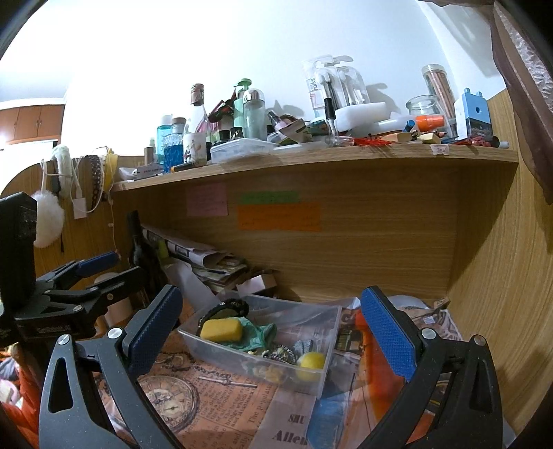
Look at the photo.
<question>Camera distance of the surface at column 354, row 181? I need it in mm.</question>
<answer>Around 408 mm.</answer>
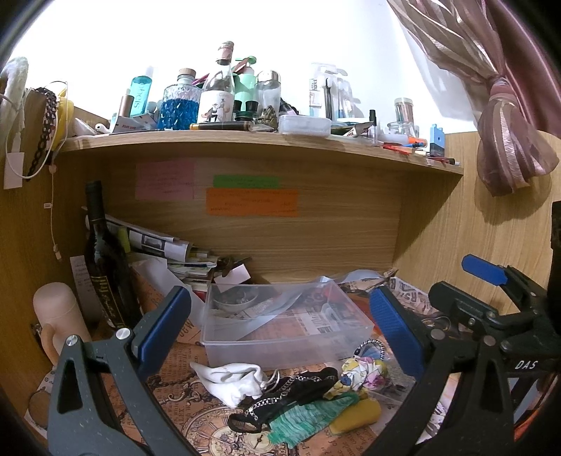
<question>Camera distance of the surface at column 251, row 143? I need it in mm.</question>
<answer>Around 250 mm.</answer>
